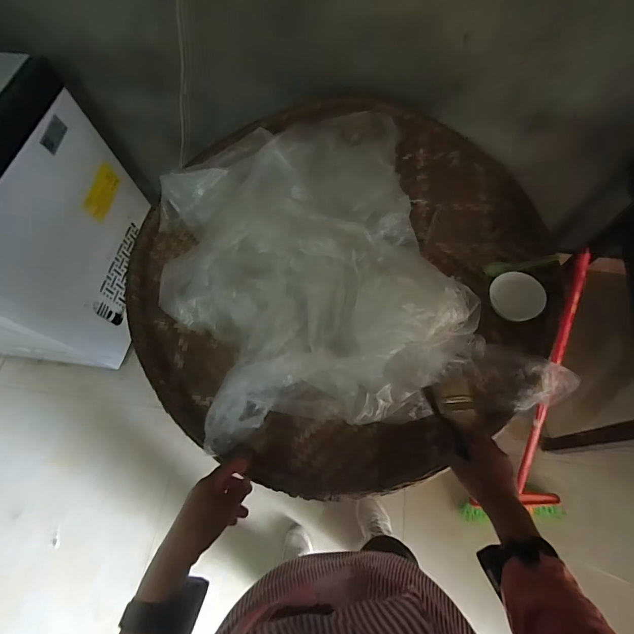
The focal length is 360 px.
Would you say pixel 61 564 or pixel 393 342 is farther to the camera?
pixel 61 564

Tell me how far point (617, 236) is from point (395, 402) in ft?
4.202

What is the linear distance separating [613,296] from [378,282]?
127.4 cm

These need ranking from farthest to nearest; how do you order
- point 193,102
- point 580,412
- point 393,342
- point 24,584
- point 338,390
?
1. point 580,412
2. point 24,584
3. point 193,102
4. point 338,390
5. point 393,342

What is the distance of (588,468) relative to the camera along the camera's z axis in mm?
1496

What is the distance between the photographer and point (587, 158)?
3.573 feet

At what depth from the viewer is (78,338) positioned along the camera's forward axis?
126.7cm

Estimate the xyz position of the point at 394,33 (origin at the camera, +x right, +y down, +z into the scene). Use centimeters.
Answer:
(19.0, -68.7, 81.7)

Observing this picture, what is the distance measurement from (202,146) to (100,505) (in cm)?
125.9

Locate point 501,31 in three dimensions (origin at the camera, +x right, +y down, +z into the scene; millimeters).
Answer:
(430, -666, 772)

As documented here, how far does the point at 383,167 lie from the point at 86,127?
89.6 centimetres

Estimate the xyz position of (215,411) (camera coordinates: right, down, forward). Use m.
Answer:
(-0.185, 0.173, 0.675)

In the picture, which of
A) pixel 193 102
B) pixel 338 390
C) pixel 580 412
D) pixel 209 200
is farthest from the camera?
pixel 580 412

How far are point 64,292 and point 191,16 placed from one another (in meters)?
0.862

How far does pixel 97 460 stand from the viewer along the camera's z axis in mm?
1361

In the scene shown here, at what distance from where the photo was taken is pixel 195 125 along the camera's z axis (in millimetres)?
986

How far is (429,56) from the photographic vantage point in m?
0.850

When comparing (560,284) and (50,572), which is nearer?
(560,284)

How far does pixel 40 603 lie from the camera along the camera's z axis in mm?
1187

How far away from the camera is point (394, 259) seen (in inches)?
30.59

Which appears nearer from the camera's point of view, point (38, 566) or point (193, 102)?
point (193, 102)

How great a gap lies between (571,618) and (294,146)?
3.159ft

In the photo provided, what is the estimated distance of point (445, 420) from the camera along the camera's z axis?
0.589 meters
